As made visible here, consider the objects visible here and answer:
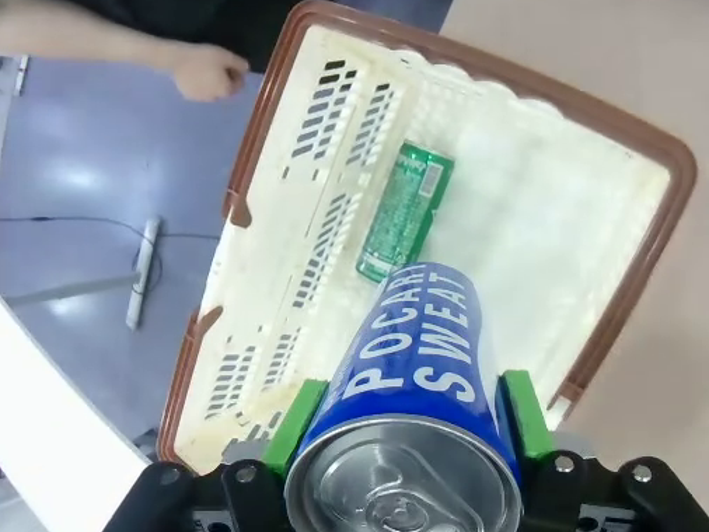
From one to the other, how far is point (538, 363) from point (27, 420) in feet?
3.564

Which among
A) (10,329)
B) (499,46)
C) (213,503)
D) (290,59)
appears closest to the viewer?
(213,503)

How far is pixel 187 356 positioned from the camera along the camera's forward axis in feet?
1.195

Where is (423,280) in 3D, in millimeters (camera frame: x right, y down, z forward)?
(24, 5, 178)

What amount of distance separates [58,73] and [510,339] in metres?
2.583

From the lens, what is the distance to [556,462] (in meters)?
0.095

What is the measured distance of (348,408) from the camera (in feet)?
0.337

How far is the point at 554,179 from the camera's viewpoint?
16.40 inches

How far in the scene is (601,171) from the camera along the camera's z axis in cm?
39.5

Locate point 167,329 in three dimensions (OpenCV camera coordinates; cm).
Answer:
(-73.9, 25.2, 190.8)

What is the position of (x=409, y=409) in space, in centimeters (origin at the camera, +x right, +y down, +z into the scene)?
(1.1, 2.9, 9.8)

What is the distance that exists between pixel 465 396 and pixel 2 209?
10.755 feet

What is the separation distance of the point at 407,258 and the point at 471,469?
0.351m

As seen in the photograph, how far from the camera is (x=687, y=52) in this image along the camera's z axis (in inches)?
13.66

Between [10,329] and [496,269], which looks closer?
[496,269]

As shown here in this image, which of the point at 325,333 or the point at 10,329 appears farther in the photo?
the point at 10,329

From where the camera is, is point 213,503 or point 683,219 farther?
point 683,219

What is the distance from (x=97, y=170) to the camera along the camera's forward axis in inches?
79.43

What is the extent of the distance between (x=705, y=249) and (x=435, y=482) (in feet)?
1.291

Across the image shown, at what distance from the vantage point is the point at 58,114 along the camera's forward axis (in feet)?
7.070

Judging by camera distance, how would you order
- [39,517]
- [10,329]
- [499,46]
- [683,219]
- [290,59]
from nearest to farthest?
1. [290,59]
2. [683,219]
3. [499,46]
4. [10,329]
5. [39,517]

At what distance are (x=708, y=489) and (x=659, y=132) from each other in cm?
38.6

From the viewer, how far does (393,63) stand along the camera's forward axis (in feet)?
1.259
